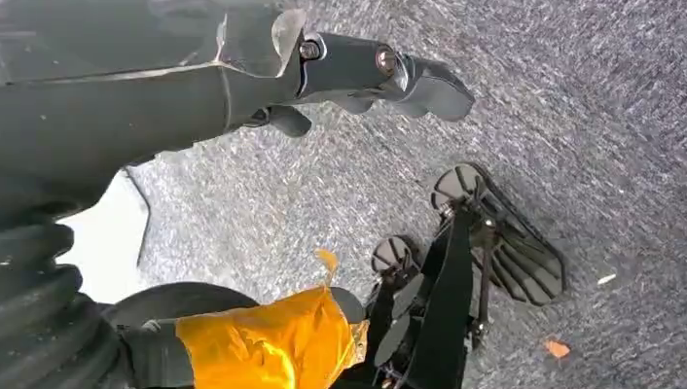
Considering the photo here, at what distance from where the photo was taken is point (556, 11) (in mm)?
525

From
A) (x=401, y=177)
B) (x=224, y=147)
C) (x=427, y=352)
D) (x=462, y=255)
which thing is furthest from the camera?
(x=224, y=147)

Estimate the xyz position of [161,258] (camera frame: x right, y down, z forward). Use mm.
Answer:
(-572, 201, 1326)

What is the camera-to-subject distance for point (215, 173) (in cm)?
106.8

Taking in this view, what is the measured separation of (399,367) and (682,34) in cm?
47.1

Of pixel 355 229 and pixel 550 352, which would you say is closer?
pixel 550 352

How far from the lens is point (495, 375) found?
0.658 meters

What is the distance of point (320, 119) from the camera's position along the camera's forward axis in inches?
32.16

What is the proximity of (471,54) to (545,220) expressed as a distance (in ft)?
0.859

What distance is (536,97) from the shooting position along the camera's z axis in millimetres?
559

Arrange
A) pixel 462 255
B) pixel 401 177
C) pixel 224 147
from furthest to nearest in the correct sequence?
pixel 224 147
pixel 401 177
pixel 462 255

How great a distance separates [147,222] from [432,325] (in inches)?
46.52

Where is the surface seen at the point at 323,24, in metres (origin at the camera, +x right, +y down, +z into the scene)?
(-0.036, -0.310, 0.774)

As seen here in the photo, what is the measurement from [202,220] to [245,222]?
18.7 cm

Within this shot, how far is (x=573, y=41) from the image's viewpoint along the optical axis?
51.8 cm

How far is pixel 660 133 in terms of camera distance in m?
0.473

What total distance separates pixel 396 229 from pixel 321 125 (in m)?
0.251

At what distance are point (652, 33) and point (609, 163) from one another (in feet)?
0.507

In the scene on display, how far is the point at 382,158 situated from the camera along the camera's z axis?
0.739 meters

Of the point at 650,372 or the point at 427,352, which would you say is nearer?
the point at 427,352

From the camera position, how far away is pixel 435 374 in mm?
345

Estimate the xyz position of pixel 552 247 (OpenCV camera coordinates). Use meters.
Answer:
(0.295, 0.075, 0.573)

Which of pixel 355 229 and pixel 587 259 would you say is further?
pixel 355 229
